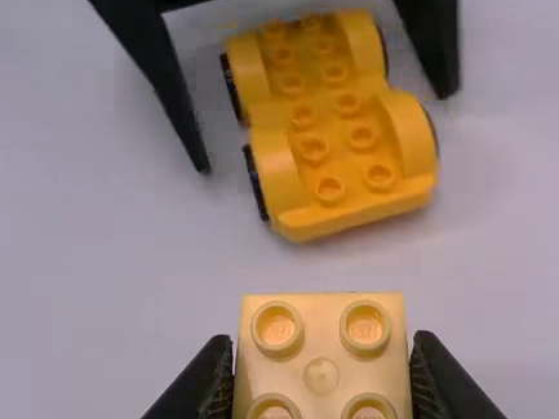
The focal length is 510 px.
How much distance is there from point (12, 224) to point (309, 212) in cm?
11.3

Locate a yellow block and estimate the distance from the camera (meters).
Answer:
(320, 386), 0.090 meters

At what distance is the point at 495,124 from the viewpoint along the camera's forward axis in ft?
0.611

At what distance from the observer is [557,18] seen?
213 mm

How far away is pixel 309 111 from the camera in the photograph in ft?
0.563

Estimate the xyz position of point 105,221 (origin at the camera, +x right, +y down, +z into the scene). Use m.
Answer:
(-0.062, 0.004, 0.187)

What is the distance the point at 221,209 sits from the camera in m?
0.183

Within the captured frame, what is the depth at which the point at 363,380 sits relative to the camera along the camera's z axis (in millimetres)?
90

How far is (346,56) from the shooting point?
184mm

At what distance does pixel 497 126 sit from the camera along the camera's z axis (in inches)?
7.30

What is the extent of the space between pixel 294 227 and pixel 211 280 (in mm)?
36

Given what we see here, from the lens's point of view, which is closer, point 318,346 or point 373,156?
point 318,346

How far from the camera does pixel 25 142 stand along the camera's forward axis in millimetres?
214

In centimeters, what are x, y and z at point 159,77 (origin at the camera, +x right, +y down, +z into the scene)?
(-3.7, -4.1, 15.8)

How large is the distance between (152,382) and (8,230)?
84 mm

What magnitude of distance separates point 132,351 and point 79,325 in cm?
2.1

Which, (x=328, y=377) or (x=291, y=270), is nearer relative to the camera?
(x=328, y=377)

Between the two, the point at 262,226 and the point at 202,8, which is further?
the point at 202,8
